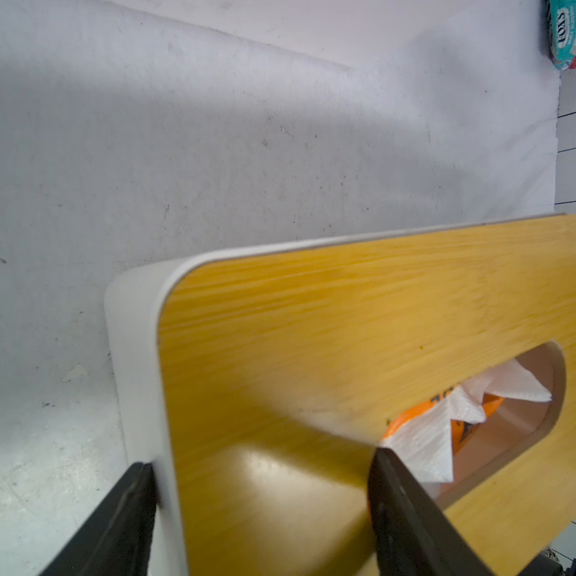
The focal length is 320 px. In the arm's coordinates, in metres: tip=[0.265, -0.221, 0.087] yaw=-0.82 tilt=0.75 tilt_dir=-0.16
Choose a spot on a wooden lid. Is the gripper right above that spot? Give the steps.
Wooden lid: at (314, 324)
Spot straight below the gripper: (243, 472)
Offset right in the image ≈ 0.003 m
Offset up in the image ≈ 0.043 m
Image right, in the arm's axes = (cos(yaw), sin(yaw)) = (cos(-0.82), sin(-0.82)) = (0.682, -0.731)
Image up, in the arm's axes = (-sin(yaw), cos(yaw)) = (0.731, 0.682)
Move = offset right · image right + offset up · image up = 0.003 · (0.682, -0.731) + 0.043 · (0.731, 0.682) = (0.033, 0.027) m
Target = tip + move = (0.265, -0.221) + (0.033, 0.027) = (0.298, -0.194) m
Distance to move = √(0.033² + 0.027²) = 0.043 m
Lined up (within 0.02 m)? 0.043 ≥ 0.02, so no
